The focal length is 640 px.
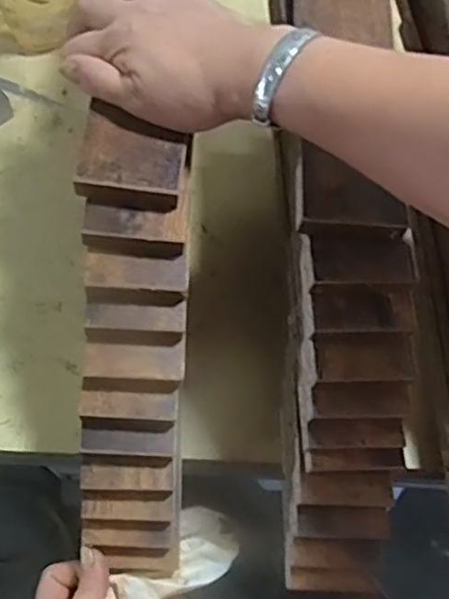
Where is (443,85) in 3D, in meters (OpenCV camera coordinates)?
(0.093, -0.091, 0.293)

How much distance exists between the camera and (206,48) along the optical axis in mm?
352

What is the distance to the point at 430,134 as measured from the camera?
28.7 centimetres

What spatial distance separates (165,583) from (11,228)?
1.010 feet

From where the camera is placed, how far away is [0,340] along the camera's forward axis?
19.31 inches

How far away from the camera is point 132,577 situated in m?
0.422

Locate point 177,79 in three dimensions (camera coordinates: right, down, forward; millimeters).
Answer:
(-27, -119, 356)

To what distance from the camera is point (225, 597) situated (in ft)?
3.932

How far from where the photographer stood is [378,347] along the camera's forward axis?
0.383 meters

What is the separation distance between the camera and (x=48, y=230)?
52.7 centimetres

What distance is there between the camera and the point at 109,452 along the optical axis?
39.7 centimetres

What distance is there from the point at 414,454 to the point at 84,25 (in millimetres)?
384

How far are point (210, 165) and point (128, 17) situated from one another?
0.702 ft

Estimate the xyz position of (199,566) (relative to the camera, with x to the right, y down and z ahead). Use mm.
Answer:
(-18, 191, 444)

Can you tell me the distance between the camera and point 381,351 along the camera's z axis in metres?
0.383

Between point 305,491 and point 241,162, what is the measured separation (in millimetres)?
297

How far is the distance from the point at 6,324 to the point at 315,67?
12.12 inches

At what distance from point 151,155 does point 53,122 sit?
0.809 ft
